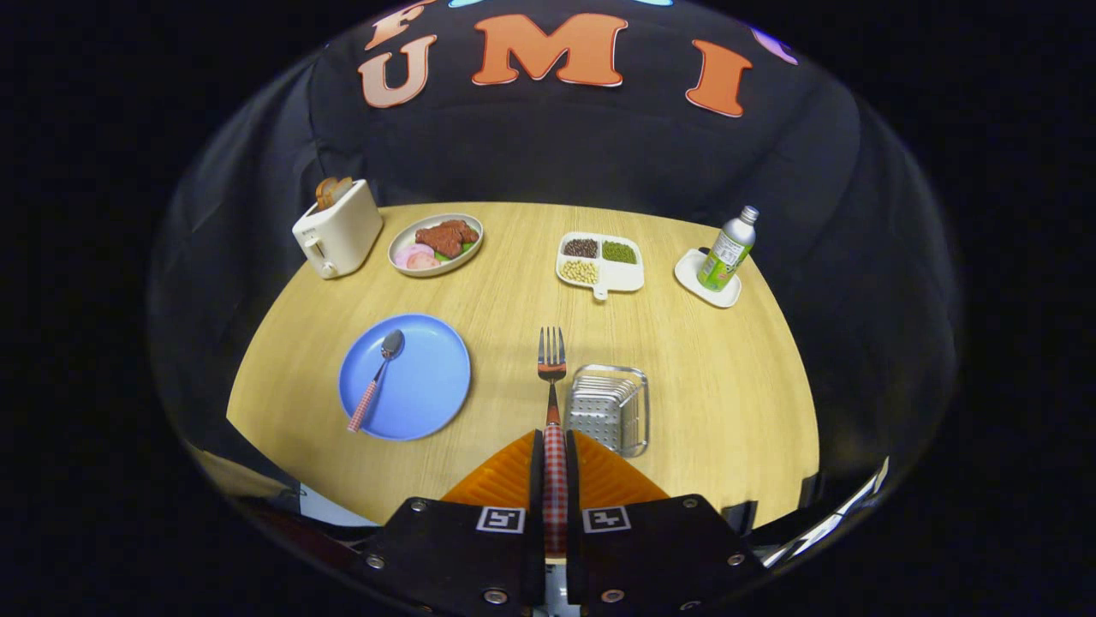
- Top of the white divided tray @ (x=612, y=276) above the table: 1.9 centimetres
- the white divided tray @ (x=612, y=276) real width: 15.4 centimetres
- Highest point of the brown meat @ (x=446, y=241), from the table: 3.5 centimetres
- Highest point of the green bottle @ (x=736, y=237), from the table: 18.6 centimetres
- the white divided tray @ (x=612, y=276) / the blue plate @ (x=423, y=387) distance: 35.3 centimetres
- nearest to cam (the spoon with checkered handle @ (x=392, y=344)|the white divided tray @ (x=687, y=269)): the spoon with checkered handle
